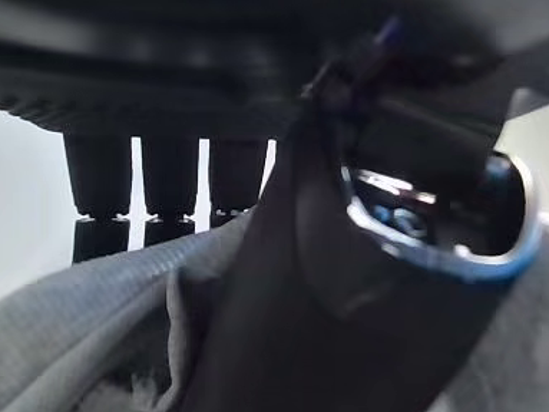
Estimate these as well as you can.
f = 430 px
Operator: Calculate the distance from the surface at [462, 9] to the surface at [392, 384].
Robot: about 2.4 inches
Operator: Looking at this photo, what's the depth of the surface at [46, 406]?
Robot: about 3.1 inches
Operator: From the camera's point of view, is the surface at [392, 384] more than 6 inches away? Yes or no?
Robot: no
Operator: How far from the surface at [508, 368] is the surface at [225, 405]?
Robot: about 2.0 inches
